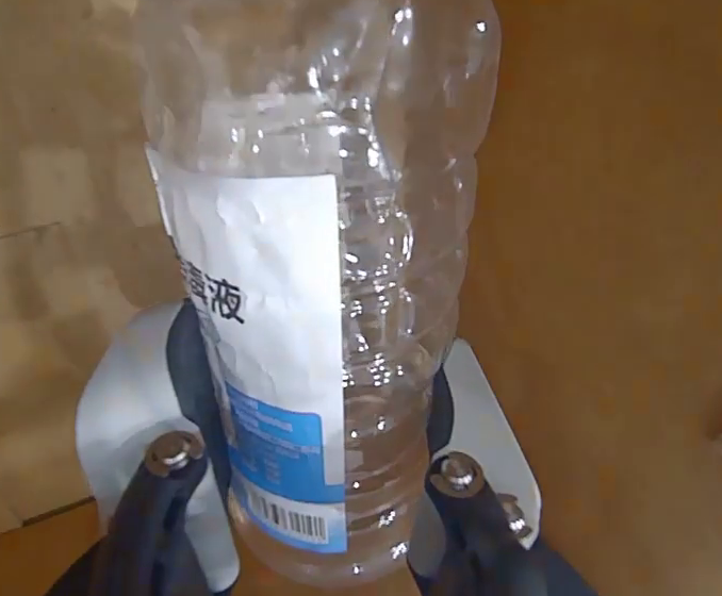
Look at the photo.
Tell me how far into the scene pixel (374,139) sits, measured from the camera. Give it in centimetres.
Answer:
7.8 cm
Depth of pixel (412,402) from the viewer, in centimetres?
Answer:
10.5 cm
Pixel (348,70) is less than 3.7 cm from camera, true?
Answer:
no
